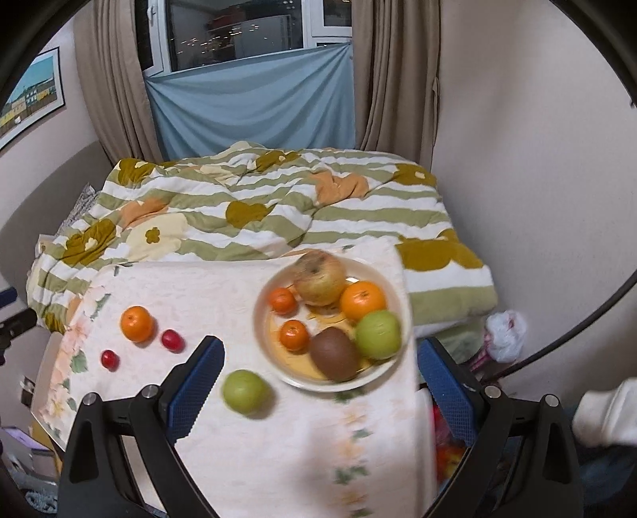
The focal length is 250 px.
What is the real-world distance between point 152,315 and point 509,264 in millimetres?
938

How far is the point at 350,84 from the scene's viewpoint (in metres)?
1.096

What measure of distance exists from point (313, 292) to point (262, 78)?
141.0 cm

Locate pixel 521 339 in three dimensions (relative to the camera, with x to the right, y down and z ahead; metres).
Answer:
(0.585, 0.192, 0.504)

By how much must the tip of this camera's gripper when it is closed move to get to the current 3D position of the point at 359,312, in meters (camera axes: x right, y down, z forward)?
(0.047, 0.011, 0.155)

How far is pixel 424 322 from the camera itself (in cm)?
48.3

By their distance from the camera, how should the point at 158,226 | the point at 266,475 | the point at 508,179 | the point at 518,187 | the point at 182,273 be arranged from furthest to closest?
the point at 158,226 > the point at 508,179 > the point at 518,187 > the point at 182,273 > the point at 266,475

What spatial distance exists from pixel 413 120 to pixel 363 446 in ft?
4.707

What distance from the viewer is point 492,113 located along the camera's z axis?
55.5 centimetres

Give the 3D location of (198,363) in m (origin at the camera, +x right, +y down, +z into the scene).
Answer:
(-0.048, 0.036, 0.084)

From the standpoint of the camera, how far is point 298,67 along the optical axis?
1016 mm

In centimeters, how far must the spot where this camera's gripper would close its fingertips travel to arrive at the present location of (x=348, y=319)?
17.2

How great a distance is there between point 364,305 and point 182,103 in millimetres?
1658

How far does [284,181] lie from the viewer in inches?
36.98

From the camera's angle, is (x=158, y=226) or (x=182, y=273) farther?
(x=158, y=226)

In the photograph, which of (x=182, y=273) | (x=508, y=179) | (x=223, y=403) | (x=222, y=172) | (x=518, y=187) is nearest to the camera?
(x=223, y=403)

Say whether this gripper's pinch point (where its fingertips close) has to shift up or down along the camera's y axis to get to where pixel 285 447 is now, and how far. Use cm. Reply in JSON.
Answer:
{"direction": "down", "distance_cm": 15.5}

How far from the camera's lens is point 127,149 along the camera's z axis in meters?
1.064

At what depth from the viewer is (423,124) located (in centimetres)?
105.8

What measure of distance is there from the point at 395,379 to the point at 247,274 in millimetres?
270

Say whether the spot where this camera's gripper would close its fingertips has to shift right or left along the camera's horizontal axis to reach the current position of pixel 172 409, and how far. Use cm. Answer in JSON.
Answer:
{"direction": "left", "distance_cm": 4.8}

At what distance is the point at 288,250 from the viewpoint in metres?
0.680

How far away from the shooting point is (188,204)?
0.852 meters

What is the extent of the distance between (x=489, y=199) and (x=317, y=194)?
63.0 cm

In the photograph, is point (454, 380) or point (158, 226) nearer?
point (454, 380)

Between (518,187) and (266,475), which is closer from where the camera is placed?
(266,475)

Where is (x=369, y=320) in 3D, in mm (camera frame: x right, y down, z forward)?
(53, 50, 252)
